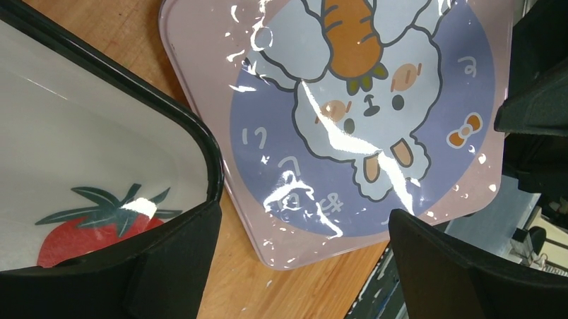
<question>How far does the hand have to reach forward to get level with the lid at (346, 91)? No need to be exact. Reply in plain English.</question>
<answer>6 centimetres more.</answer>
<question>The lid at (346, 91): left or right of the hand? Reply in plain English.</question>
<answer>Going by the photo, right.</answer>
